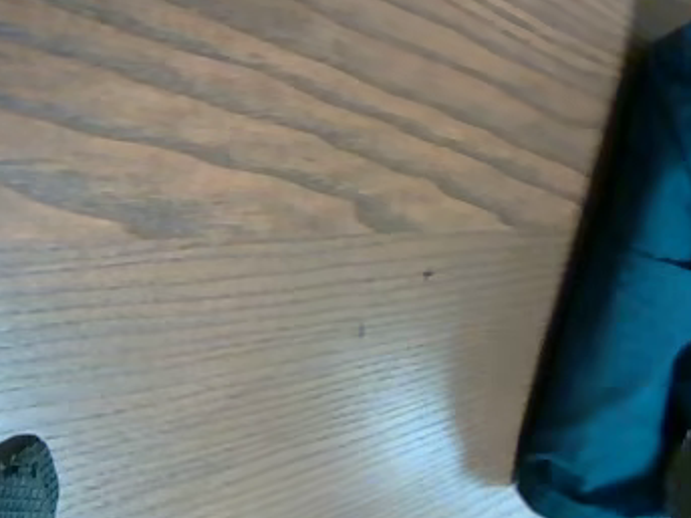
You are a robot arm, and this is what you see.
Input: I'm checking: the spot at pixel (470, 101) further than 10 centimeters from the camera? Reply YES or NO.
Output: YES
Input: Along the viewing direction, how far away is the spot at pixel (649, 464) in centimetres? Reply in plain English.
Output: The spot at pixel (649, 464) is at a depth of 36.0 centimeters.
Input: Find which of the spot at pixel (633, 105) and the spot at pixel (121, 478) lies farther from the camera. Reply in plain English.
Output: Checking the spot at pixel (633, 105) against the spot at pixel (121, 478), the farther from the camera turns out to be the spot at pixel (633, 105).
